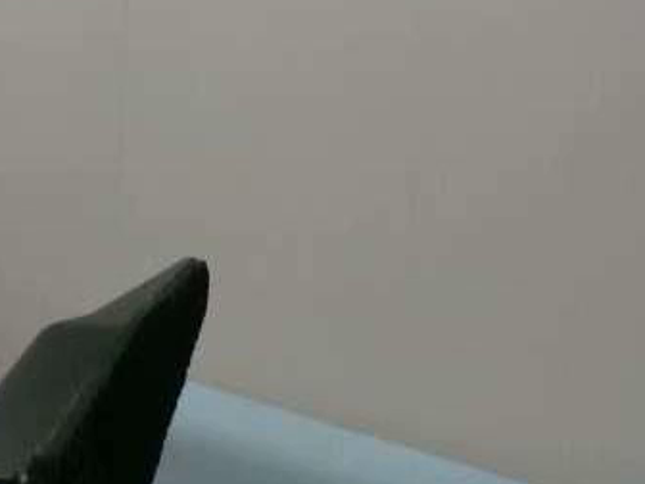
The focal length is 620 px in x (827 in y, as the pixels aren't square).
Q: From where this photo was taken, how far away is the spot at pixel column 81, row 112?
A: Somewhere near 115.4 centimeters.
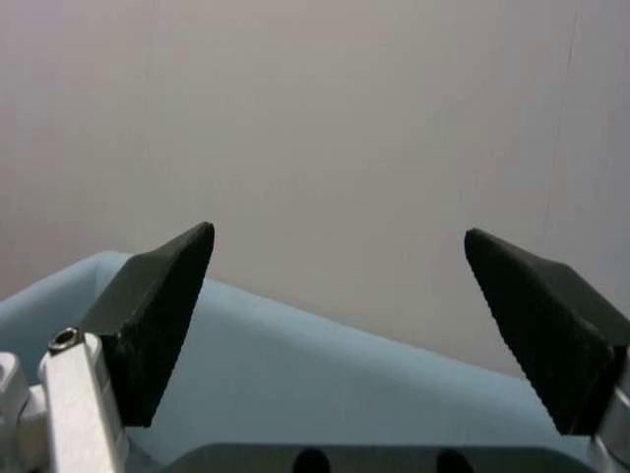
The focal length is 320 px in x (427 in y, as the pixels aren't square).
Q: From where this photo was taken, how far away is the spot at pixel column 472, row 126?
A: Somewhere near 72.5 centimeters.
